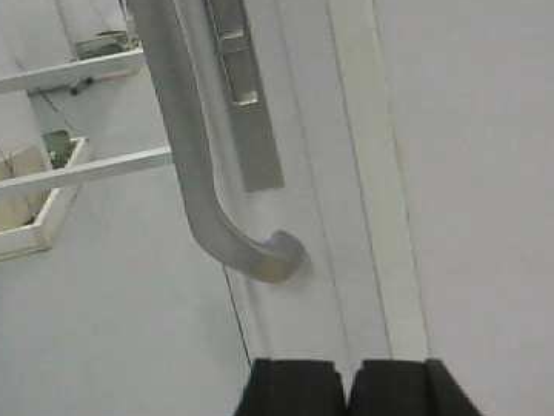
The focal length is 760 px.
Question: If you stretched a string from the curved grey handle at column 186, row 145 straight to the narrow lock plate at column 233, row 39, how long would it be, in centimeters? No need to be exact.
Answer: 7

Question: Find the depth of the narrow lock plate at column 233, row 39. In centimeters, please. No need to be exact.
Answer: 47

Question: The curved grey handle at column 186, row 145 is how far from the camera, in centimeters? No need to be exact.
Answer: 45

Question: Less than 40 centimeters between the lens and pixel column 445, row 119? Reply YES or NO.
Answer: NO

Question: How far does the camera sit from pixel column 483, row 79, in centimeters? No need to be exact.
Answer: 51

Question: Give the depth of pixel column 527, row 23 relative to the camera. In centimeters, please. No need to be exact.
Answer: 49

